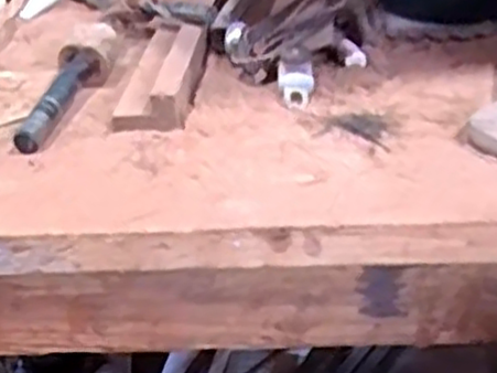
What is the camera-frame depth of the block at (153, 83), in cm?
31.3
